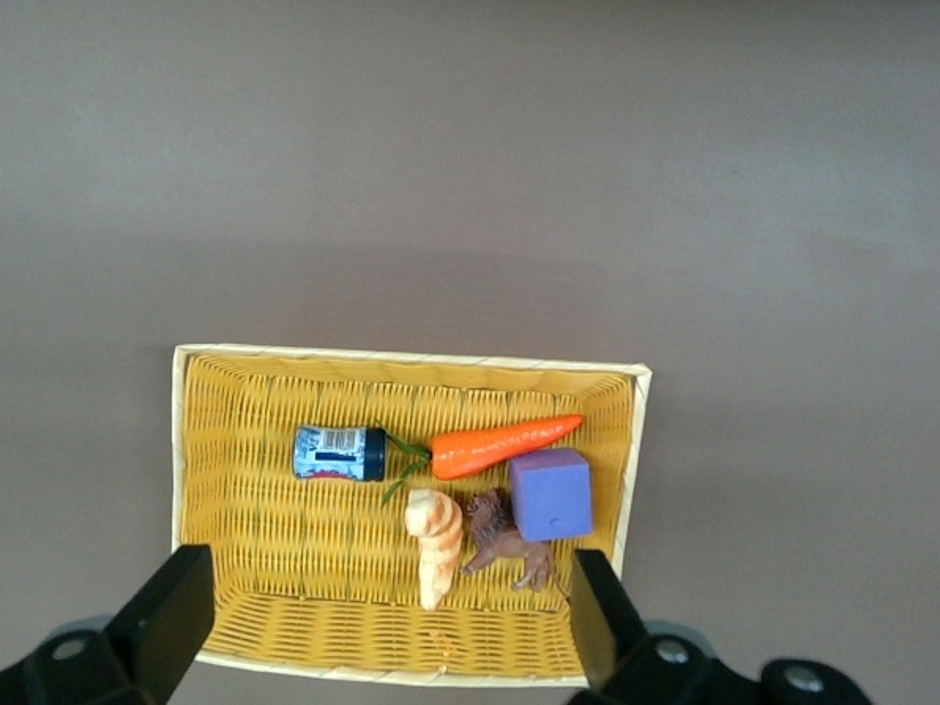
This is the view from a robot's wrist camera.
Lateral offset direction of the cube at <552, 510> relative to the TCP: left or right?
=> right
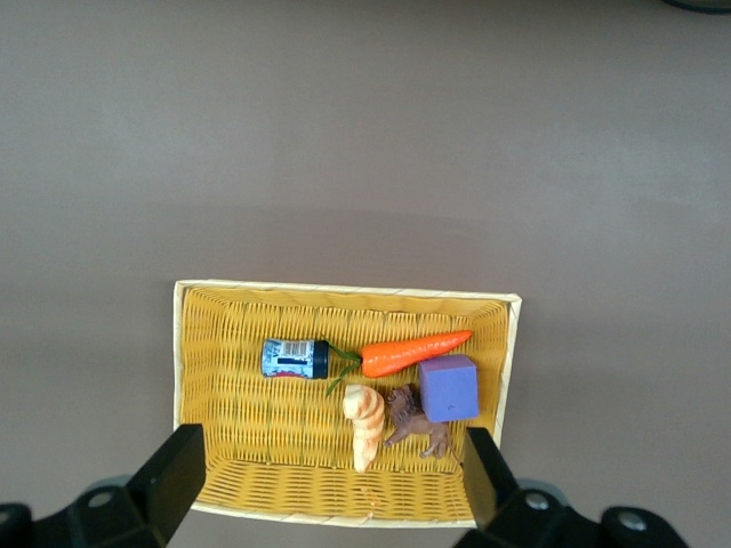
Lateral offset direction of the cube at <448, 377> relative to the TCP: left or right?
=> right
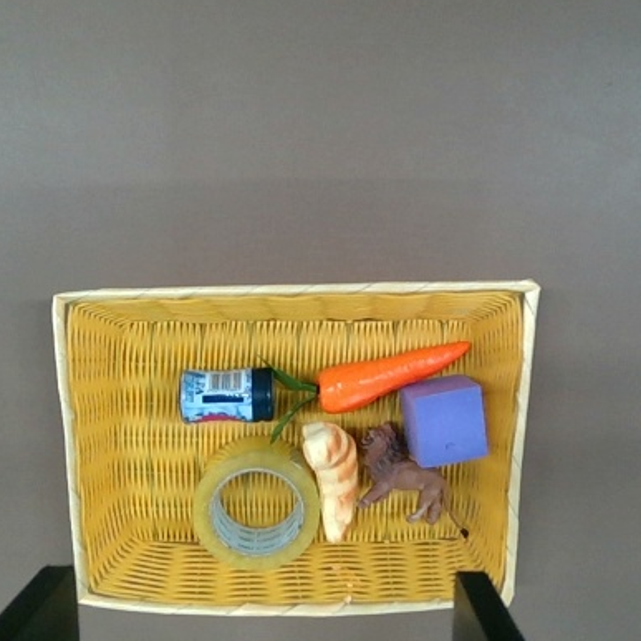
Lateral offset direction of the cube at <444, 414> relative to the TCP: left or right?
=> right
